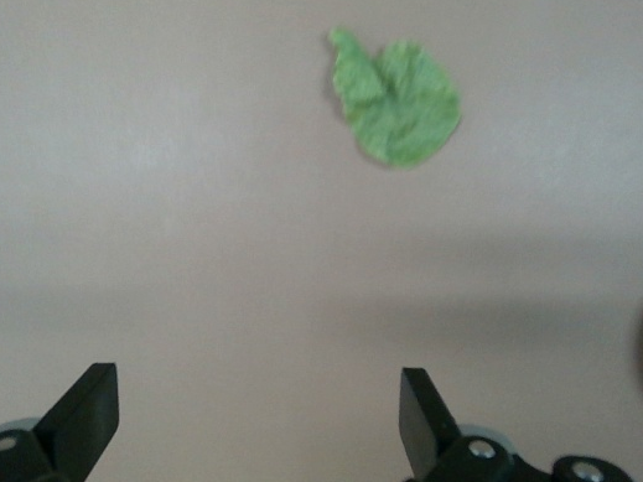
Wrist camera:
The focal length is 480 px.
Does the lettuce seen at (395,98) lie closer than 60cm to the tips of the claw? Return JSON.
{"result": true}

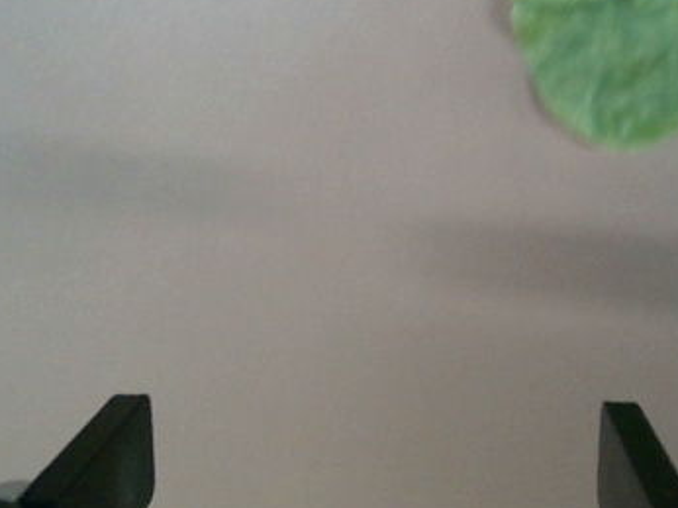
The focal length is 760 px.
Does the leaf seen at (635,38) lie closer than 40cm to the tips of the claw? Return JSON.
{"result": true}

